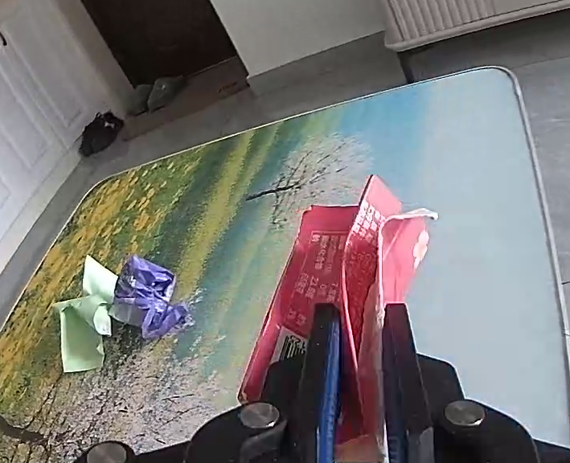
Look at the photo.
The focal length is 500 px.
the depth at the spot at pixel (370, 255) in millimeters? No need to be exact. Leave out the unit.
127
what is distance of the spot at pixel (342, 95) to the camera
Answer in millimeters. No need to be exact. Leave out the unit.
1587
The spot at pixel (239, 307): more than 500 mm from the lens or not? Write 1 for yes and 0 for no.
0
